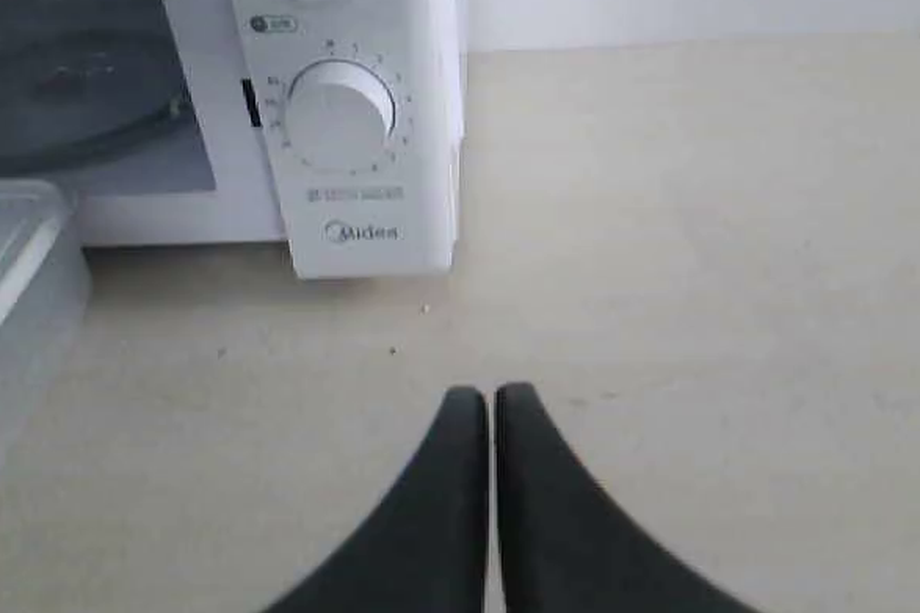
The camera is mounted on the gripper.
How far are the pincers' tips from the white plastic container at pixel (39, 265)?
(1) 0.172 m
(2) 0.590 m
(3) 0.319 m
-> (3)
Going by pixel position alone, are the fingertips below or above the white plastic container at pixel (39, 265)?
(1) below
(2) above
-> (1)
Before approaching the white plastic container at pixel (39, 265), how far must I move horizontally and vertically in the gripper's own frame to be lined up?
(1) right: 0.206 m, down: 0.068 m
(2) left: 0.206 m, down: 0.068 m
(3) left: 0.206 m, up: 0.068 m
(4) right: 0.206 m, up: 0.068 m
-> (2)
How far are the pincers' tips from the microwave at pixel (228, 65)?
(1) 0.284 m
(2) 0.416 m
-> (1)
